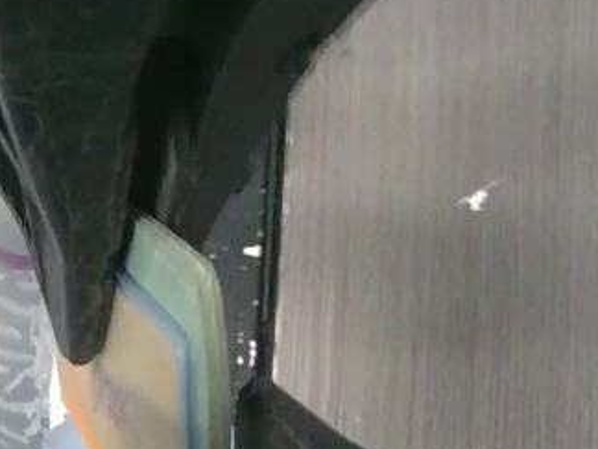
Q1. From where this photo was taken, how far away is the spot at (586, 43) (cm)?
A1. The camera is 44.0 cm from the spot at (586, 43).

Q2. Check: the spot at (488, 287) nearer than 80 cm to camera? Return a boolean.
A2. true

Q3. Estimate depth: the spot at (8, 303). Report lengths in cm.
A3. Around 48.4 cm.

